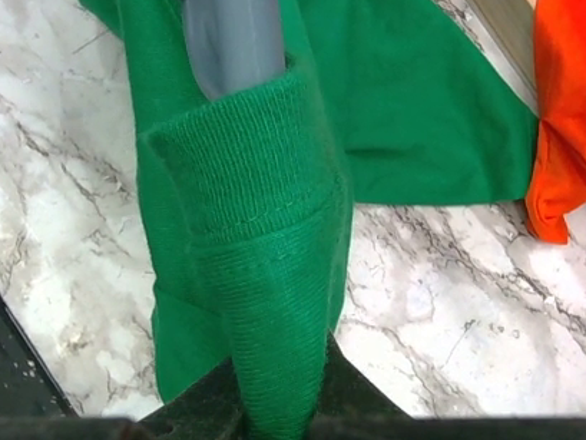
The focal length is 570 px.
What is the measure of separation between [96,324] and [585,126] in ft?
1.129

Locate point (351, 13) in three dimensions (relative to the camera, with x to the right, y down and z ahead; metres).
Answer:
(0.042, -0.147, 0.407)

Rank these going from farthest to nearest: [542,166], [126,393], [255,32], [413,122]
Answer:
1. [413,122]
2. [542,166]
3. [126,393]
4. [255,32]

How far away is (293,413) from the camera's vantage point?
0.082 metres

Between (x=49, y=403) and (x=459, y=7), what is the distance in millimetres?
406

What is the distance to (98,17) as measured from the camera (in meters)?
0.402

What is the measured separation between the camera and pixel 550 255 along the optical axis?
40.8 cm

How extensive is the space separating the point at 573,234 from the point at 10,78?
0.415 m

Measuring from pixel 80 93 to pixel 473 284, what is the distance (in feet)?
0.996

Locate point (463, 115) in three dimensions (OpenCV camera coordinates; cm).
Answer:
(12.4, -7.6, 41.0)

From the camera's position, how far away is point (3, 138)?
38.2 centimetres

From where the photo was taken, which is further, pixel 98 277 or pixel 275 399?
pixel 98 277

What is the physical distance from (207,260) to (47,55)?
14.56 inches

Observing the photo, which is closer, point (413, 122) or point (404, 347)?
point (404, 347)

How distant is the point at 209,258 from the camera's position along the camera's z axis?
0.266ft

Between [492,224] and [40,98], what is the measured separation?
32.8cm

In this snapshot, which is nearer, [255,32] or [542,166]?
[255,32]

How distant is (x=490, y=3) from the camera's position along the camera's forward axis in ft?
1.374

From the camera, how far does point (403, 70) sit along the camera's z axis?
41.3 centimetres

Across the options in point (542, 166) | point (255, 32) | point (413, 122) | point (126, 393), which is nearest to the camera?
point (255, 32)

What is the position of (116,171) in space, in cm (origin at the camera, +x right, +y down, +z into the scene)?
(-11.8, -3.2, 38.5)

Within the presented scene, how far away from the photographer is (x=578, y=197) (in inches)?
14.68

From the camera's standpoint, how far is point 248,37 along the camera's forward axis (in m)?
0.082
